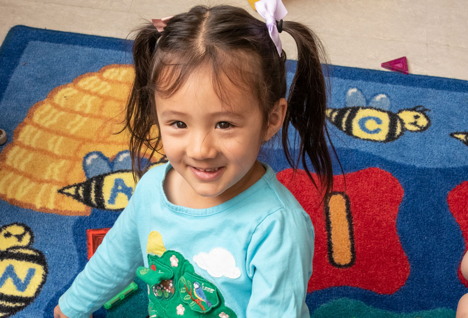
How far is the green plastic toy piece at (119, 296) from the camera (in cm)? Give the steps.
Opposite edges: (105, 308), (136, 284)
Actual size ≈ 8.4 cm
Size in pixels = √((136 - 105)² + (308 - 284)²) = 39 px
Focal length ≈ 480 px
Distance from the camera = focal length · actual size / size in pixels = 480 · 8.4 / 39 = 103.4 cm
